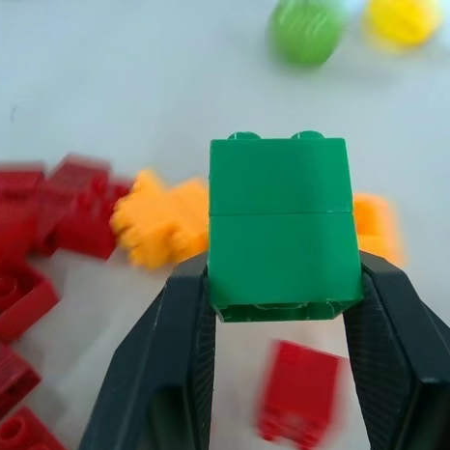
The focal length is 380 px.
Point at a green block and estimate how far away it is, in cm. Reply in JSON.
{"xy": [282, 233], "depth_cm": 8.3}
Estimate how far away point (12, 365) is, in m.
0.137
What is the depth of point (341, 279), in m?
0.080
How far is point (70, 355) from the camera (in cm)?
15.9
